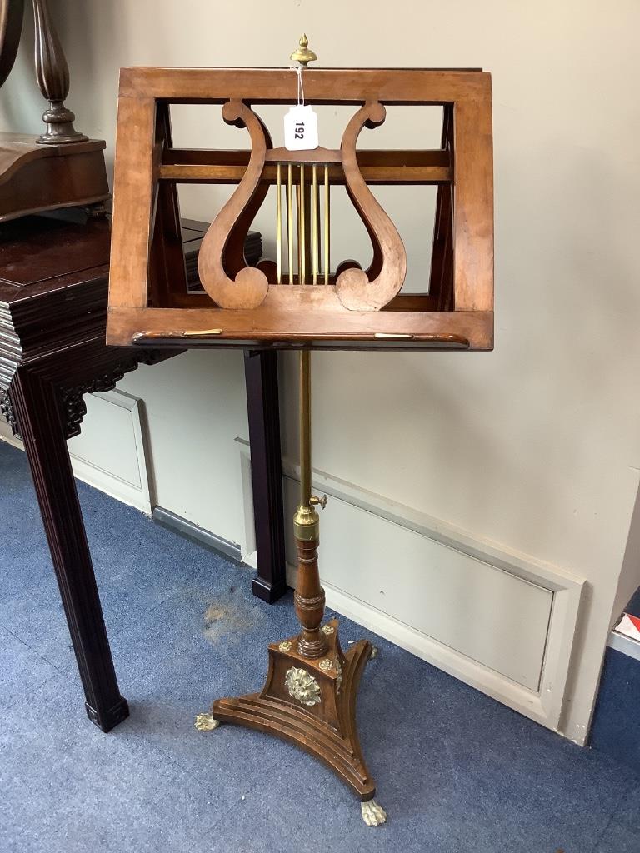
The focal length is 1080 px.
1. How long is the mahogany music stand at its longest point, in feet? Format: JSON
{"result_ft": 3.6}
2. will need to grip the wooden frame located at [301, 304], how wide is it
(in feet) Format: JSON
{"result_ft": 1.7}
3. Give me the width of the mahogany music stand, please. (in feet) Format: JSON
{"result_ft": 1.7}
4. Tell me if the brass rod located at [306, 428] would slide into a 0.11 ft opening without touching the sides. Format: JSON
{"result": true}
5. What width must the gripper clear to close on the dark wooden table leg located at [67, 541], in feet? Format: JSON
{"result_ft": 0.2}
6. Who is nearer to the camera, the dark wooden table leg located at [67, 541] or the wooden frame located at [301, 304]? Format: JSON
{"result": "wooden frame"}
